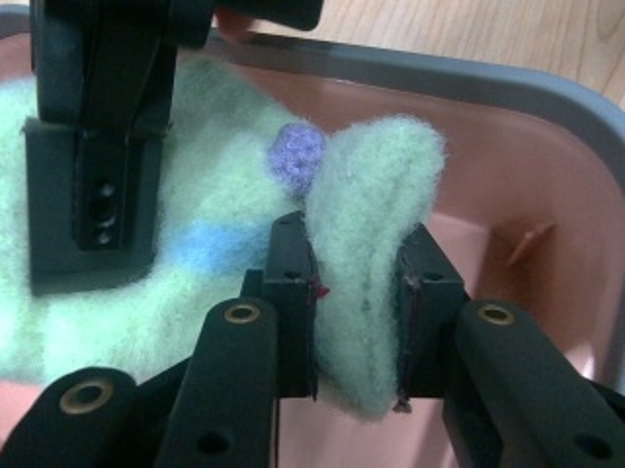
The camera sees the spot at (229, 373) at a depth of 6 centimeters.
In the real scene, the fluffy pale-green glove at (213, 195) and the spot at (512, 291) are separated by 13 centimeters, point to point.
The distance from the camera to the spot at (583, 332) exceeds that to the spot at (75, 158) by 3 centimeters.
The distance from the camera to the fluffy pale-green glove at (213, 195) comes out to 10 centimeters.
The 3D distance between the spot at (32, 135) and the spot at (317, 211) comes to 6 centimeters.
